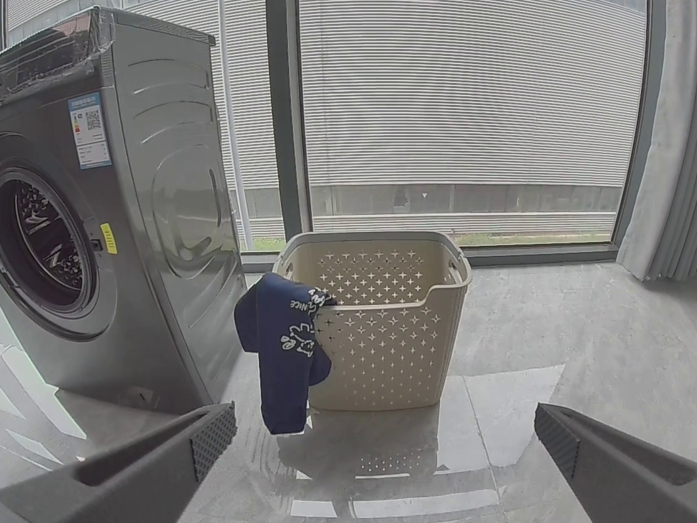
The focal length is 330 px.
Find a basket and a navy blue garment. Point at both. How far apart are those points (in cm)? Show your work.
Basket: pixel (398, 285), depth ≈ 83.3 cm
Navy blue garment: pixel (273, 315), depth ≈ 54.4 cm
Difference in the image plane ≈ 23.7 cm
Depth difference = 83.3 − 54.4 = 28.9 cm
Distance = √(difference in the image plane² + depth difference²) = √(23.7² + 28.9²) = 37.4 cm
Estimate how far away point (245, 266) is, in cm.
127.6
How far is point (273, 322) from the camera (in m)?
0.545
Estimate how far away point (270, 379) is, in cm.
56.8
